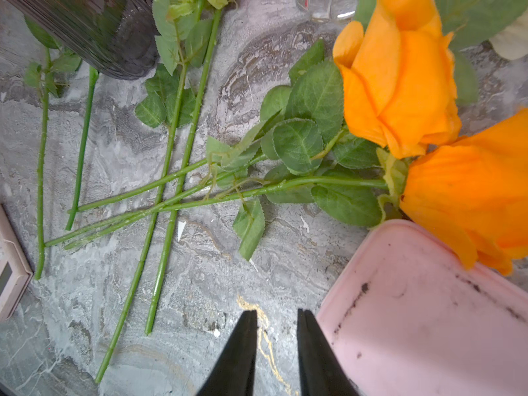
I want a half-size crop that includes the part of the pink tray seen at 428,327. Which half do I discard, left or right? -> left
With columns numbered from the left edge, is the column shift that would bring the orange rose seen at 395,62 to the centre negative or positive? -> negative
